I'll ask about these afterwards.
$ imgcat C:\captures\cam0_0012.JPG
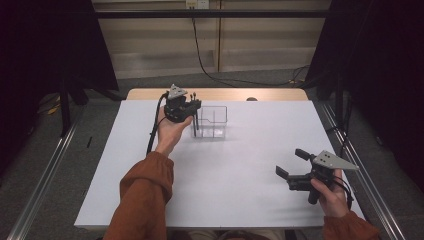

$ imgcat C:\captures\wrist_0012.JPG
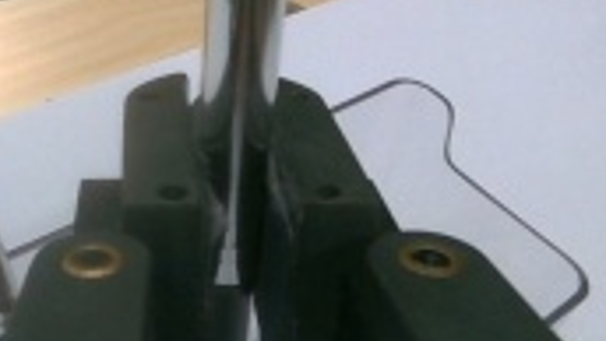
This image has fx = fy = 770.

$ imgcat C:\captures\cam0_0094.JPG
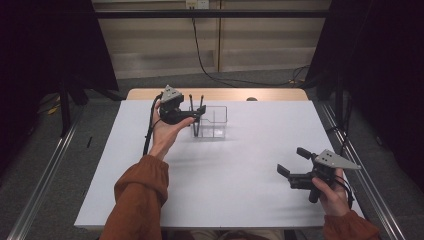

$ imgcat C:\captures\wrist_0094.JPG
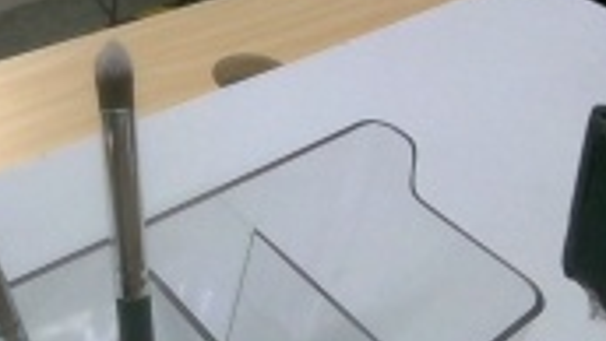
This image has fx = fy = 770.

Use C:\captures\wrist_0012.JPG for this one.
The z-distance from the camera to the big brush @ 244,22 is 80 millimeters.
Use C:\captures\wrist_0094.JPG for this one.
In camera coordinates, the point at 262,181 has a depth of 193 millimeters.
